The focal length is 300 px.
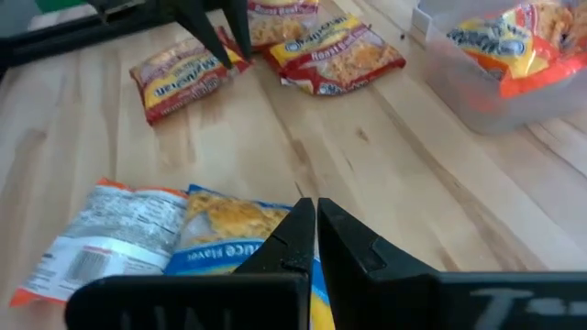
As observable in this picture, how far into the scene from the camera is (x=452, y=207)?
25.0 centimetres

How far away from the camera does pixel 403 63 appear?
1.174ft

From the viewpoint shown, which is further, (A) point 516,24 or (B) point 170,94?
(B) point 170,94

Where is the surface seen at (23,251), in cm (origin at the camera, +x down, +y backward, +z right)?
(7.9, -27.1, -24.6)

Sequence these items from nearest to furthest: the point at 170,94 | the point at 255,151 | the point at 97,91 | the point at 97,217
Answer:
the point at 97,217 → the point at 255,151 → the point at 170,94 → the point at 97,91

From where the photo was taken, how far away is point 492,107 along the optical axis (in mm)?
260

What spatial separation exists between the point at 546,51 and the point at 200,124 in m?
0.329

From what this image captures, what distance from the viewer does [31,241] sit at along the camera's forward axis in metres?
0.276

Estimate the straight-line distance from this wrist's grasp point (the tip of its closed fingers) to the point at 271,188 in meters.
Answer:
0.176

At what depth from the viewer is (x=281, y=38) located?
39.6 cm

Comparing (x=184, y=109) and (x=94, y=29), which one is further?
(x=94, y=29)

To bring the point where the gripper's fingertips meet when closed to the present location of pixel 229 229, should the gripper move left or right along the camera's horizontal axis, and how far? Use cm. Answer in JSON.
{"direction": "left", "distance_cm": 5.5}

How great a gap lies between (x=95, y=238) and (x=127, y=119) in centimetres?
18.9

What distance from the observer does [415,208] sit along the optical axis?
0.832ft

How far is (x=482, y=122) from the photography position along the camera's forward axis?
28.0 centimetres

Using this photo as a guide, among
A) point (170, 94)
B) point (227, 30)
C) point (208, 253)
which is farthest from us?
point (227, 30)

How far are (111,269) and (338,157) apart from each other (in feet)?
0.691

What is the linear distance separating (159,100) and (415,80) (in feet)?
0.986

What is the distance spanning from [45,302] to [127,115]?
0.719 feet

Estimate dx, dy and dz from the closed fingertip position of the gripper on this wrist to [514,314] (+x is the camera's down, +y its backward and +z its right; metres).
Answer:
(0.000, 0.072, 0.017)

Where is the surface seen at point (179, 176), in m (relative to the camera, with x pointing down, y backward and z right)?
(0.011, -0.304, -0.115)

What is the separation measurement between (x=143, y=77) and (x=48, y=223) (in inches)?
7.67

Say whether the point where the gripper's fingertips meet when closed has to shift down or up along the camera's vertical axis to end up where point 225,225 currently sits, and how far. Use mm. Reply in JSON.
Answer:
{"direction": "down", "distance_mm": 24}

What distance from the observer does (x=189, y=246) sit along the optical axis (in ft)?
0.668

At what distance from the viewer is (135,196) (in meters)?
0.255

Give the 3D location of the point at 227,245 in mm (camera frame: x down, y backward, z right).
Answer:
(55, -205, -45)

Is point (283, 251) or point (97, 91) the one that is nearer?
point (283, 251)
